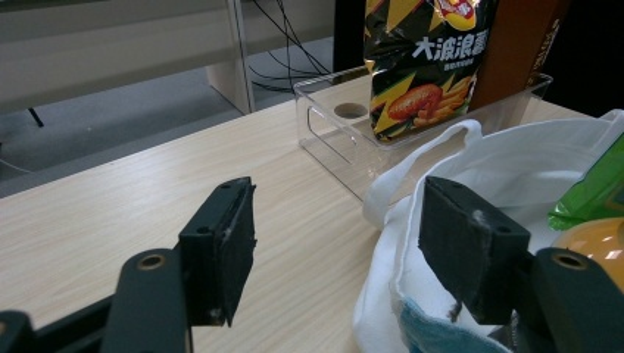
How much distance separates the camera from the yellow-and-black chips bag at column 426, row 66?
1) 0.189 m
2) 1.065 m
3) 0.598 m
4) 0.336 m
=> 4) 0.336 m
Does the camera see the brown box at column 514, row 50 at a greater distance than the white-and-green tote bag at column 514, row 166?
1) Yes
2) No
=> 1) Yes
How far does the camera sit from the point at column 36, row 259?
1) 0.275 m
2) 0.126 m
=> 1) 0.275 m
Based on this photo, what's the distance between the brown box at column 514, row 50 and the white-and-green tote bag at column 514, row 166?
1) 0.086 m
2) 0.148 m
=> 2) 0.148 m
